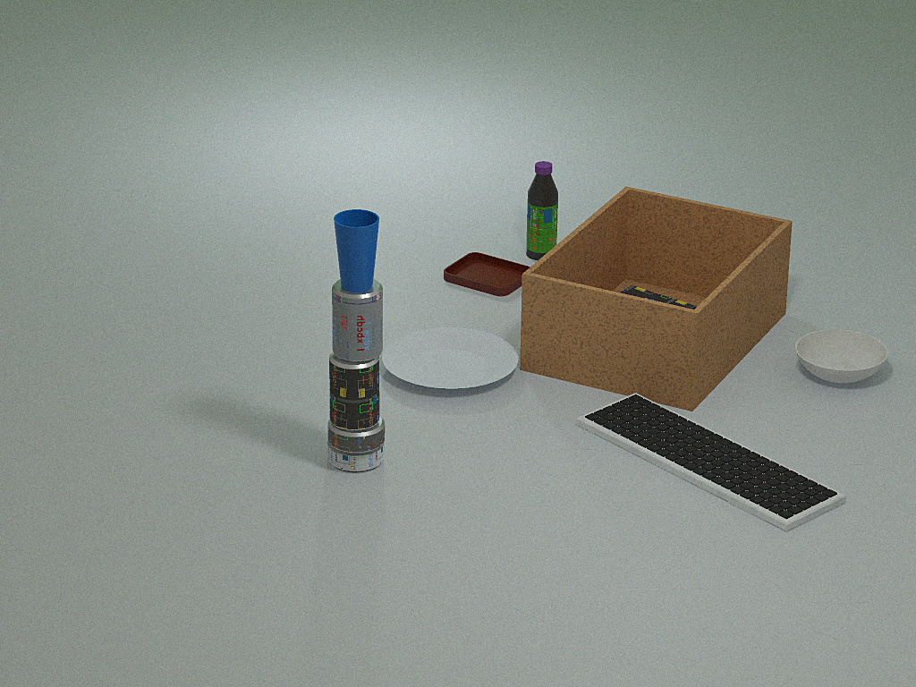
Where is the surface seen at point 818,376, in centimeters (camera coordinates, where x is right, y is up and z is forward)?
(57.3, -5.2, 446.1)

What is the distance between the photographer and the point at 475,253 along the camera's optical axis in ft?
15.987

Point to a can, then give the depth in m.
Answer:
(357, 323), 4.092 m

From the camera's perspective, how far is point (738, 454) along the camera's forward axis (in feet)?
13.864

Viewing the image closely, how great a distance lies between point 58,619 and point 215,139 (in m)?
1.726

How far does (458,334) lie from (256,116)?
1.058 metres

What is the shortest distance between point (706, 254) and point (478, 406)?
1.846 ft

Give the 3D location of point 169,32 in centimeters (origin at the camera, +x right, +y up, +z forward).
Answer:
(-60.4, 65.1, 588.7)

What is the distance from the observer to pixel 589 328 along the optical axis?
4.414 m

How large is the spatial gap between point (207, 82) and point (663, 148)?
94.8 centimetres

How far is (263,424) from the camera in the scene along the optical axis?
4.331 m

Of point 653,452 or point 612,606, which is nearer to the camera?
point 612,606

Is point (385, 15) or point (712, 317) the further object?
point (385, 15)

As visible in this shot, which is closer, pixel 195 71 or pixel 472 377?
pixel 472 377

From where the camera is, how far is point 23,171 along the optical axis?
17.101 feet

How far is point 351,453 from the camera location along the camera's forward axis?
164.36 inches

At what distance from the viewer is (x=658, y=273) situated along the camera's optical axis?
477.7 cm

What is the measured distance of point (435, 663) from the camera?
3733 millimetres
